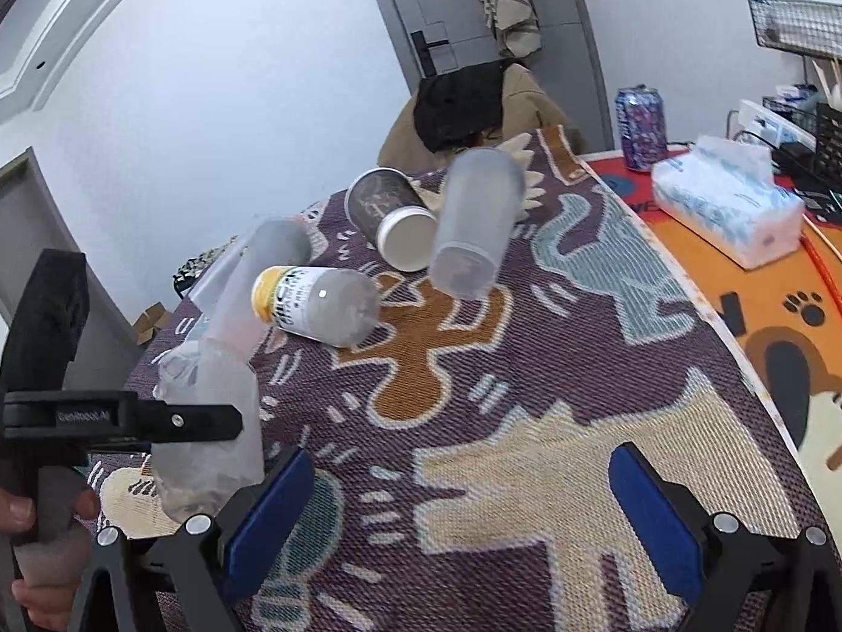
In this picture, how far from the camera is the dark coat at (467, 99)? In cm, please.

82.6 centimetres

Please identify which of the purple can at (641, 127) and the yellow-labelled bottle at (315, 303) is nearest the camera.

the yellow-labelled bottle

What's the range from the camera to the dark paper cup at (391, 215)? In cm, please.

32.7 centimetres

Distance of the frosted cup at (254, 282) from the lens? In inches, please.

13.7 inches

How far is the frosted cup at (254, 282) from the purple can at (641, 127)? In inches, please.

19.2 inches

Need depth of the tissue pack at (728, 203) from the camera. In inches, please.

9.1 inches

